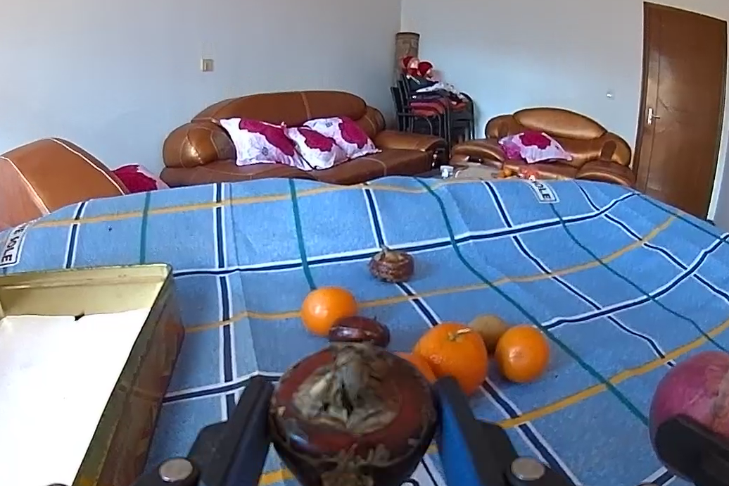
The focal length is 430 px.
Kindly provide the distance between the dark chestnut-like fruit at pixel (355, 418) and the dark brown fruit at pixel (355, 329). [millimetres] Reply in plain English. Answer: It's about 169mm.
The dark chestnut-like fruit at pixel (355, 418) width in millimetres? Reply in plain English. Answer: Probably around 40mm.
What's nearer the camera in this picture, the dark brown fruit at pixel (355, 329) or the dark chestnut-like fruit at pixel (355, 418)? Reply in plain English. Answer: The dark chestnut-like fruit is nearer the lens.
